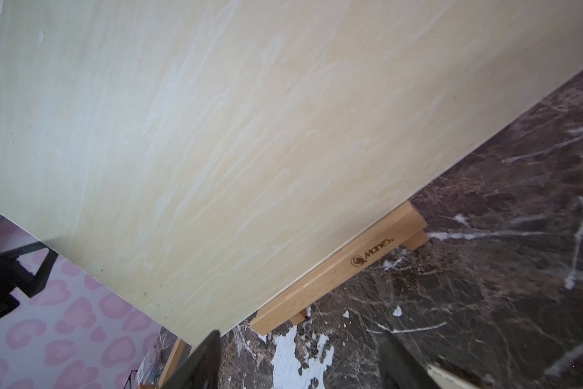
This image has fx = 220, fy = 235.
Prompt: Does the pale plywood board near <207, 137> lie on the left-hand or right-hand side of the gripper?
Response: Left

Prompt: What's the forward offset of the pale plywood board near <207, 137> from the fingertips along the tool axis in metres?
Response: 0.104 m

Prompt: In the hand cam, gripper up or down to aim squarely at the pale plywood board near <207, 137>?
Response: Up

